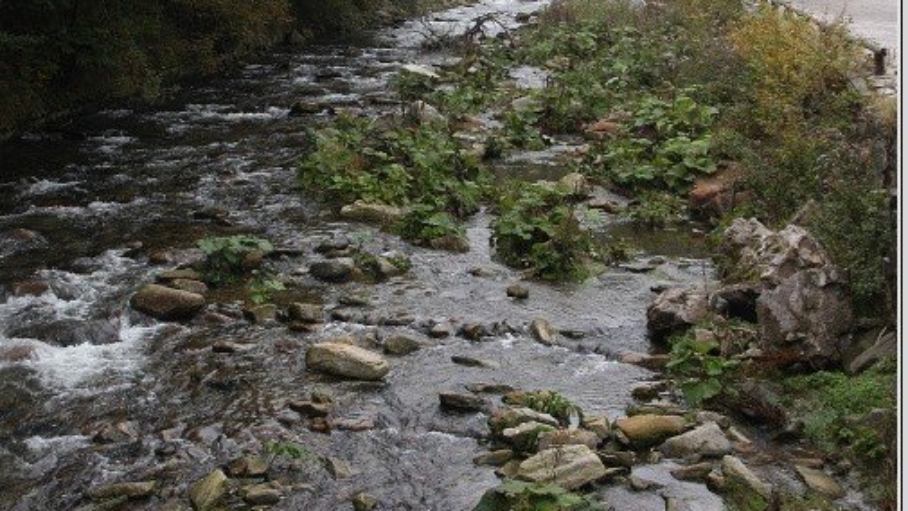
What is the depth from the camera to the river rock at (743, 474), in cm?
579.7
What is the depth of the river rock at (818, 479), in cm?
575.8
